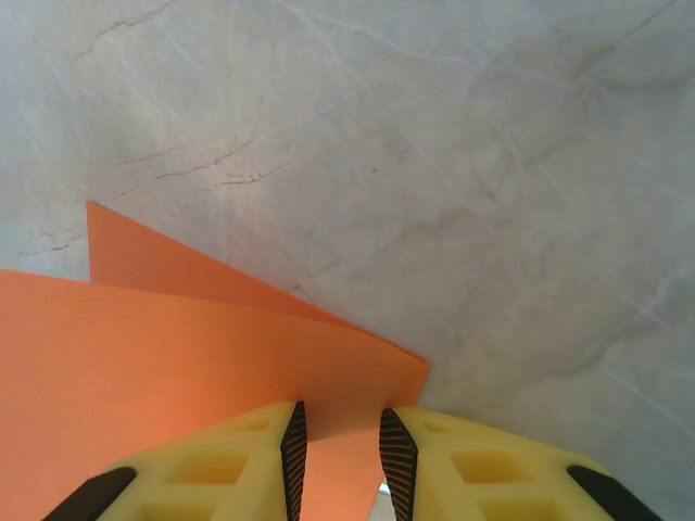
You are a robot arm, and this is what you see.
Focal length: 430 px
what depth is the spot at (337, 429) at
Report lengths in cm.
9.6 cm
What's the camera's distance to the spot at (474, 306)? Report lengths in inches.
2.9 in
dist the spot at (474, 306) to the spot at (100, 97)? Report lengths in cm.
9.4 cm
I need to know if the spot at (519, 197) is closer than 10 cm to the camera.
yes
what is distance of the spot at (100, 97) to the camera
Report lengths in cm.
9.8 cm
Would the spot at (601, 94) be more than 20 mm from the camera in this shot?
yes
